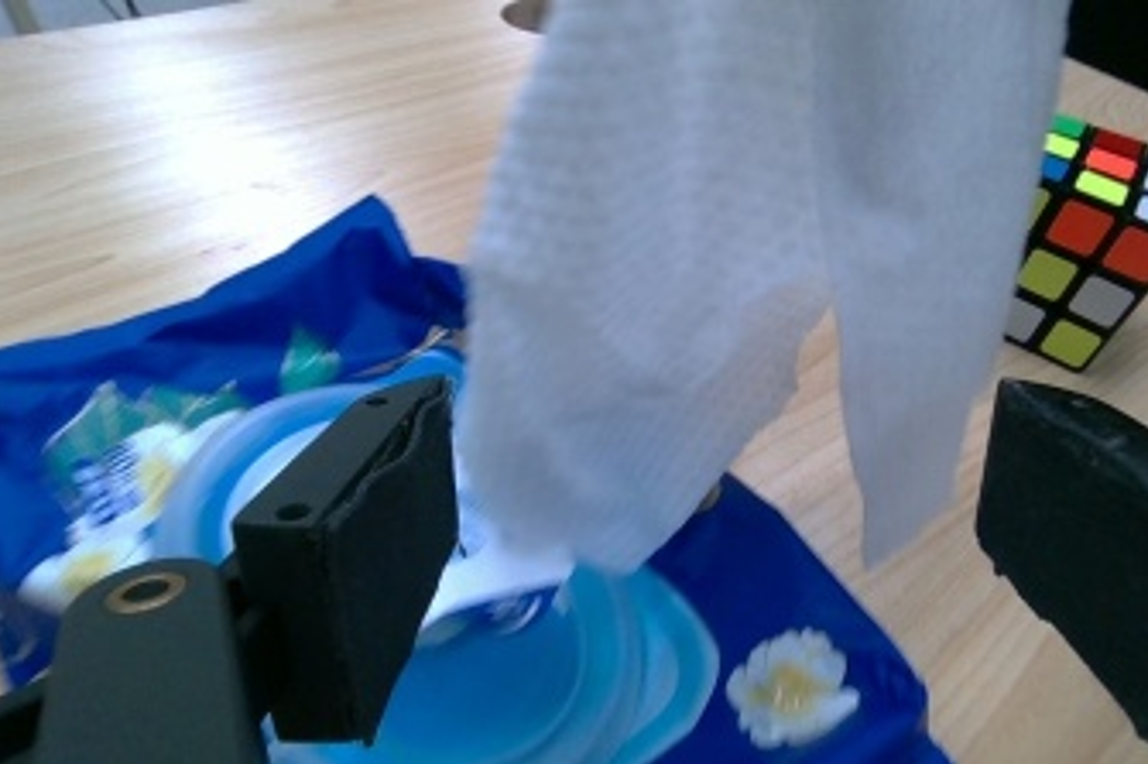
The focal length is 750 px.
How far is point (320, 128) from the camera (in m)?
0.310
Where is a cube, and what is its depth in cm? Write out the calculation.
Pixel: (1108, 241)
Edges: (1066, 365), (1134, 139)
Size in the image = sqrt((1134 - 1066)^2 + (365 - 139)^2) = 236 px
Real size ≈ 7.7 cm
Distance = focal length * real size / size in the image = 750 * 7.7 / 236 = 24.5 cm
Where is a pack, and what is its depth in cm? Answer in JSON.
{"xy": [176, 395], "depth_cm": 17.3}
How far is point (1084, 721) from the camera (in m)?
0.172
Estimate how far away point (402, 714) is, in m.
0.130
